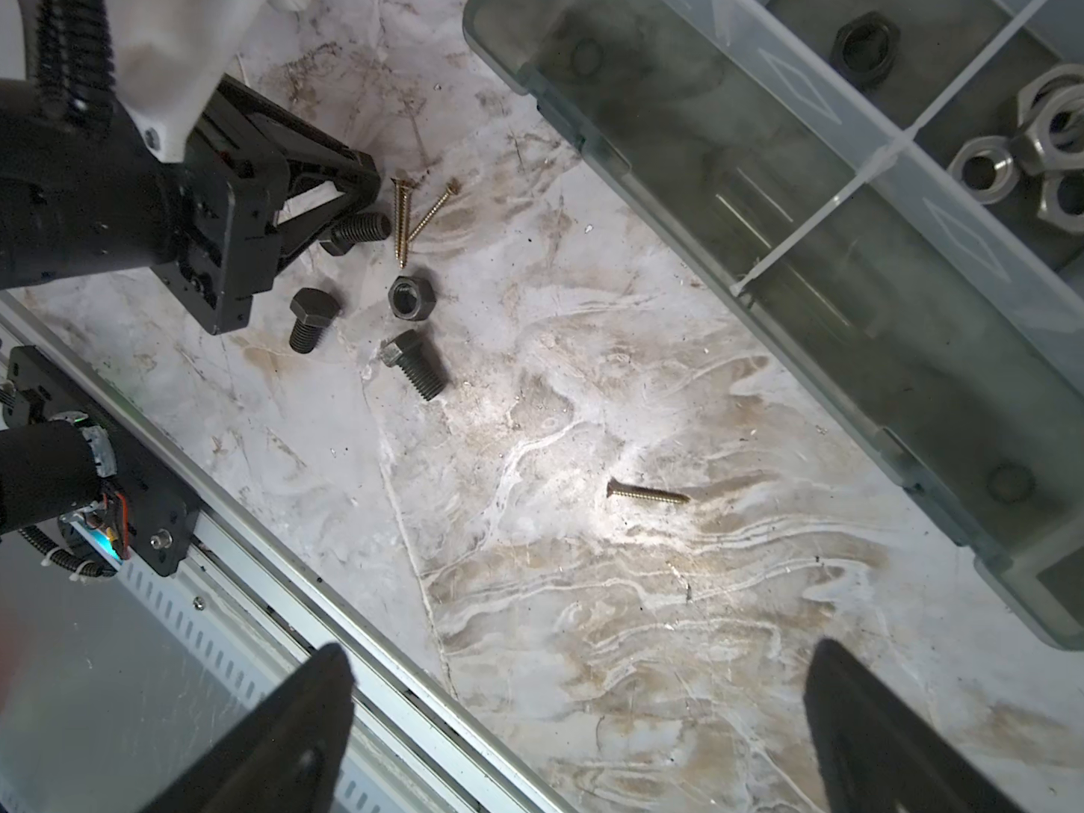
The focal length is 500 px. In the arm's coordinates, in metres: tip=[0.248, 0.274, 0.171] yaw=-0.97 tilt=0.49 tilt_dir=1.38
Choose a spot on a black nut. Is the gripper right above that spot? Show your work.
Black nut: at (868, 46)
Going straight down, the gripper lands at: (690, 456)
Offset right in the picture ≈ 0.065 m
Offset up in the picture ≈ 0.155 m
Picture right, in the arm's axes = (cos(yaw), sin(yaw)) = (cos(-0.97), sin(-0.97)) = (0.565, -0.825)
Picture up, in the arm's axes = (-sin(yaw), cos(yaw)) = (0.825, 0.565)
Move = offset right × picture right + offset up × picture up = 0.065 × (0.565, -0.825) + 0.155 × (0.825, 0.565) = (0.165, 0.034) m
New position = tip + move = (0.248, 0.274) + (0.165, 0.034) = (0.413, 0.308) m
Distance to move = √(0.165² + 0.034²) = 0.168 m
Lined up (within 0.02 m)? 0.168 ≥ 0.02, so no
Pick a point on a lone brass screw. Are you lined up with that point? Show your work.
Lone brass screw: at (648, 492)
Going straight down, the gripper lands at: (690, 456)
Offset right in the picture ≈ -0.020 m
Offset up in the picture ≈ -0.018 m
Picture right, in the arm's axes = (cos(yaw), sin(yaw)) = (cos(-0.97), sin(-0.97)) = (0.565, -0.825)
Picture up, in the arm's axes = (-sin(yaw), cos(yaw)) = (0.825, 0.565)
Move = offset right × picture right + offset up × picture up = -0.020 × (0.565, -0.825) + (-0.018) × (0.825, 0.565) = (-0.026, 0.006) m
New position = tip + move = (0.248, 0.274) + (-0.026, 0.006) = (0.222, 0.280) m
Distance to move = √((-0.026)² + 0.006²) = 0.027 m
Lined up (within 0.02 m)? 0.027 ≥ 0.02, so no
